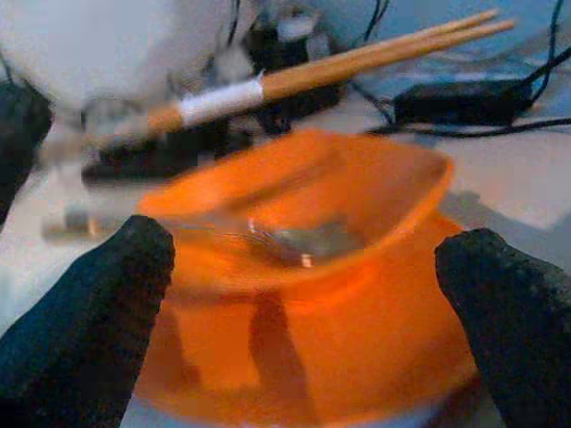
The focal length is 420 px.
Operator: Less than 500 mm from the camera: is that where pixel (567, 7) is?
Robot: Yes
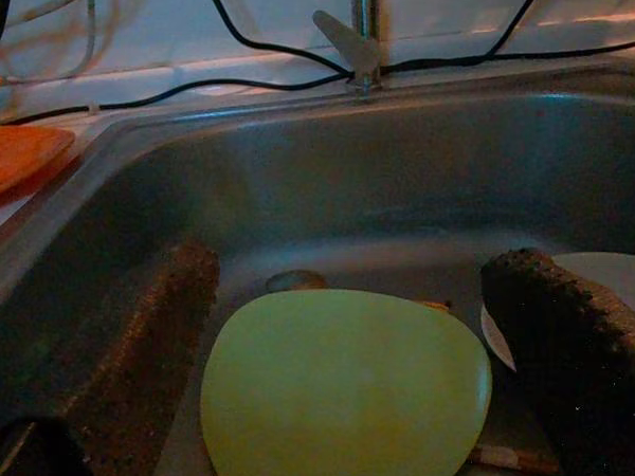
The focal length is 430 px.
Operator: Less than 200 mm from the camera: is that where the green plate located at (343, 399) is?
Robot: No
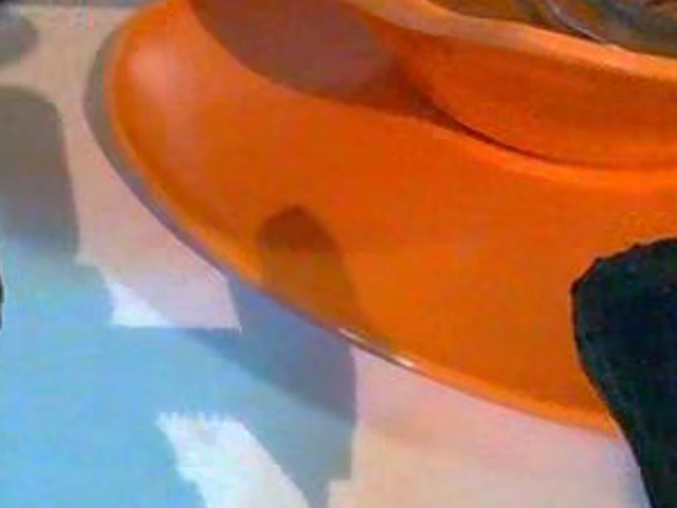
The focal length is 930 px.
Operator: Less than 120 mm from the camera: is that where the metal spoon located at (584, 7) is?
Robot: No
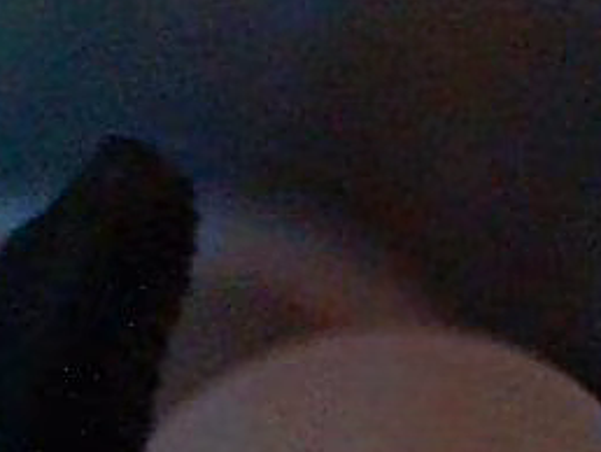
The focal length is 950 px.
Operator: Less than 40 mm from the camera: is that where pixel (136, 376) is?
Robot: No
